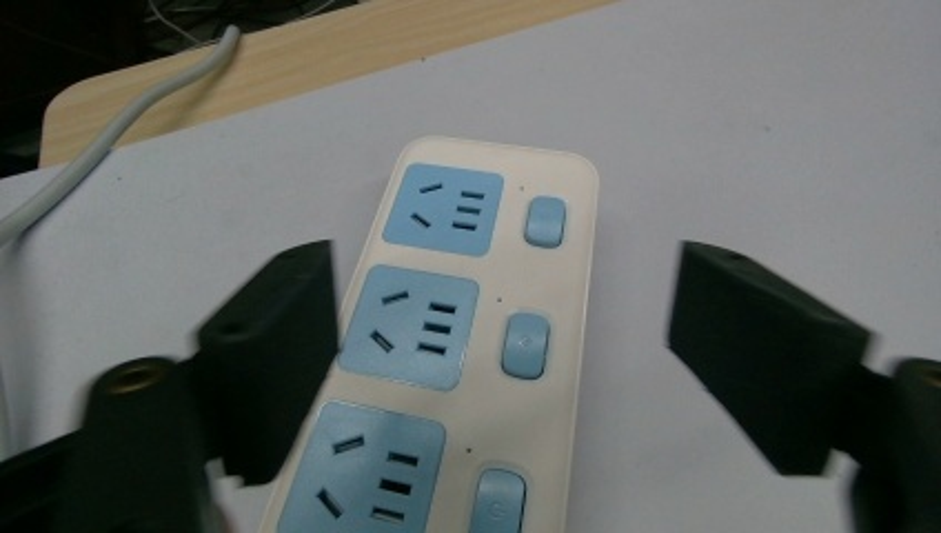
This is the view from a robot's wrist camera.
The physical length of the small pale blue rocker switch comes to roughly 2 cm.
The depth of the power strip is 13 cm.
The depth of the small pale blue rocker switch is 13 cm.
